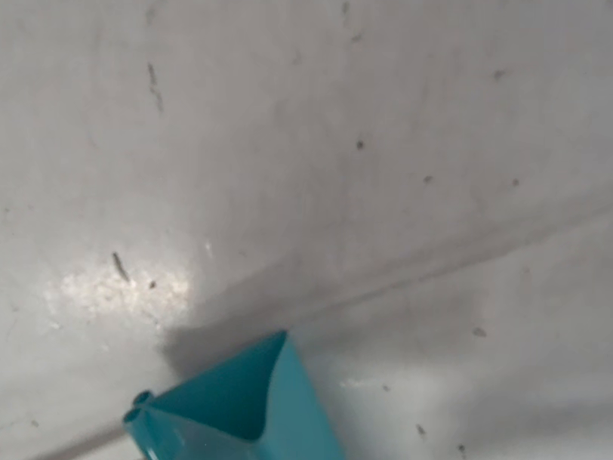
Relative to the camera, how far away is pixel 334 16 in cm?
6.8

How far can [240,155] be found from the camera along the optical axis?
0.077 metres

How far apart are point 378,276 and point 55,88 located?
5.6 centimetres

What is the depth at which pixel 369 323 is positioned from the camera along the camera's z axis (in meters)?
0.087

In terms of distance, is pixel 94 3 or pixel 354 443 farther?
pixel 354 443

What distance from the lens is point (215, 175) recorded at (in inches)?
3.08

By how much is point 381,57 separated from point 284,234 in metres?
0.029

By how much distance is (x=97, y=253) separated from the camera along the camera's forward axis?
86 mm

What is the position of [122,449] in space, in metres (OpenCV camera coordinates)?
(-0.039, 0.043, 0.105)

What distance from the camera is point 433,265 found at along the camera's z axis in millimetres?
81

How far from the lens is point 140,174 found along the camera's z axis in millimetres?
79

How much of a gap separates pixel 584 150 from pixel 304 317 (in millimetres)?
48

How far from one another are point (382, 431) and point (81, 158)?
0.229 feet

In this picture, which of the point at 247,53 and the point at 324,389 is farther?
the point at 324,389

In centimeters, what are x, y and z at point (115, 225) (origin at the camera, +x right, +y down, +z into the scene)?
(-3.2, -0.1, 8.3)

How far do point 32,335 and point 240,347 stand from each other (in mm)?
40

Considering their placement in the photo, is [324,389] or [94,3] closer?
[94,3]

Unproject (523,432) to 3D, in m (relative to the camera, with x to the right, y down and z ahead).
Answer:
(0.039, 0.034, 0.093)

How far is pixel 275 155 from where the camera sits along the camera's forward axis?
0.250ft

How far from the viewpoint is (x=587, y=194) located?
0.075 metres

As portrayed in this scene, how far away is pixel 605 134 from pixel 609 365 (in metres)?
0.037
